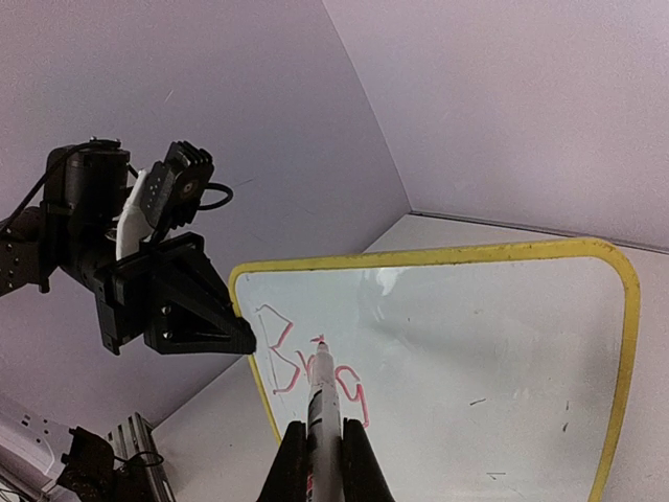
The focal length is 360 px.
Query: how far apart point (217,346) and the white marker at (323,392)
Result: Looks like 5.6 inches.
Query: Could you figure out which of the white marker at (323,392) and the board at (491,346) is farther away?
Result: The board, I'd say.
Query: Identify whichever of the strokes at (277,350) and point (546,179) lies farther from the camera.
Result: Point (546,179) is the farther one.
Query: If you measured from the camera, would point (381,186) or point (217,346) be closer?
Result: It looks like point (217,346) is nearer.
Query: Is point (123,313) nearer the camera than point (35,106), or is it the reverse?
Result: It looks like point (123,313) is nearer.
